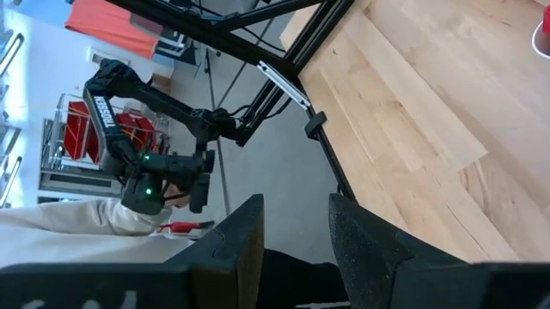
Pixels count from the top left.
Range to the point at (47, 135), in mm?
approximately 4697 mm
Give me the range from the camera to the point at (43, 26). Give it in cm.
approximately 418 cm
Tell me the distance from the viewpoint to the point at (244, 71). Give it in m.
approximately 2.96 m
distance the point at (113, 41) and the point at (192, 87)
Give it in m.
approximately 1.24 m
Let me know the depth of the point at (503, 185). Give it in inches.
approximately 12 in
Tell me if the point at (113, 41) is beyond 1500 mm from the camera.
yes
